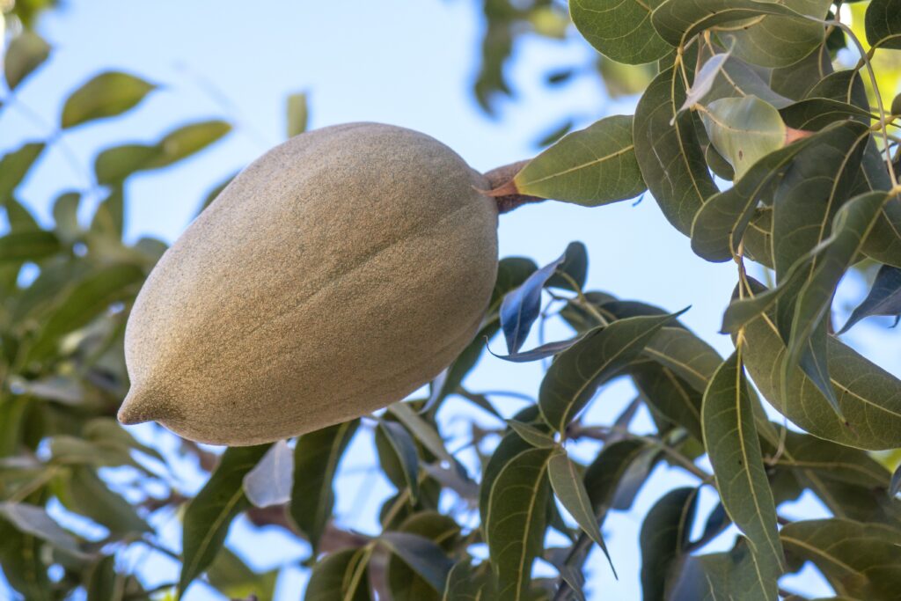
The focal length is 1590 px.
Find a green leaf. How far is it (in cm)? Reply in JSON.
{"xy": [743, 467], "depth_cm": 51.1}
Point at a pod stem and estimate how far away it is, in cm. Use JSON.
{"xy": [508, 187], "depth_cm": 55.3}
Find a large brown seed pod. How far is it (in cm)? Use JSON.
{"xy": [313, 289], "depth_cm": 52.0}
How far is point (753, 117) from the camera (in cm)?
47.4
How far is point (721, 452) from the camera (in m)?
0.511
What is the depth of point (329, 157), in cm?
54.9
